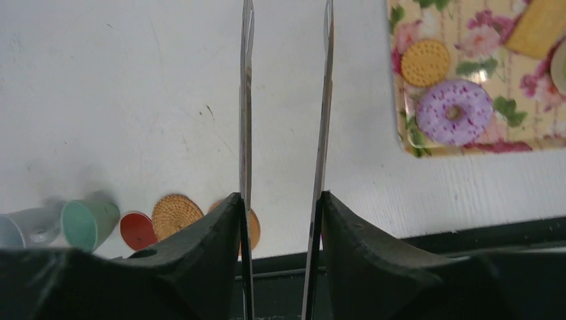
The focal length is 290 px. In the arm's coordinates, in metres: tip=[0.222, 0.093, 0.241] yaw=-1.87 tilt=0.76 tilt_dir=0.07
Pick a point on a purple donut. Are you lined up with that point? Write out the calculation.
Purple donut: pixel (436, 119)
Going straight down, the gripper lands at: (342, 145)
Offset right in the image ≈ 0.097 m
Offset up in the image ≈ 0.034 m
Image right, in the arm's axes = (cos(yaw), sin(yaw)) = (cos(-1.87), sin(-1.87)) = (-0.295, -0.956)
Image up, in the arm's axes = (-sin(yaw), cos(yaw)) = (0.956, -0.295)
Move = offset right × image right + offset up × image up = 0.097 × (-0.295, -0.956) + 0.034 × (0.956, -0.295) = (0.004, -0.103) m
Target = tip + move = (0.222, 0.093) + (0.004, -0.103) = (0.226, -0.010) m
Distance to move = √(0.004² + (-0.103)²) = 0.103 m
Lined up (within 0.02 m)? 0.103 ≥ 0.02, so no
